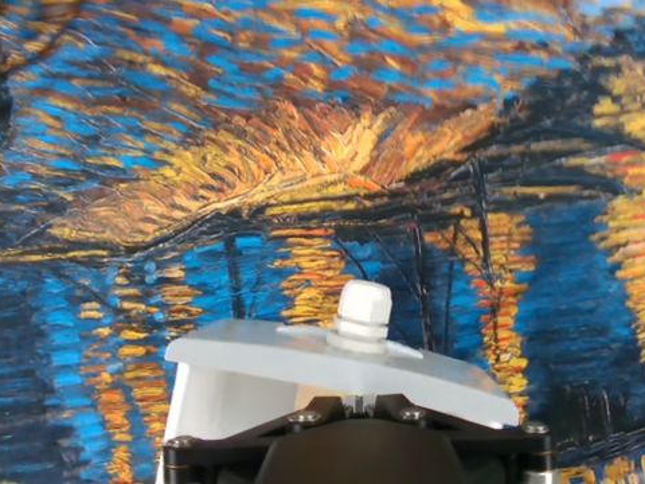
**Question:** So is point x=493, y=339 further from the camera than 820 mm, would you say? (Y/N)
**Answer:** N.

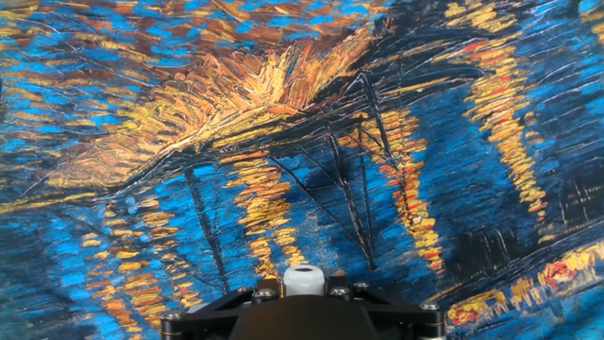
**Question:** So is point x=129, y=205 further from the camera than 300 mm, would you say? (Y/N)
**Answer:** Y.

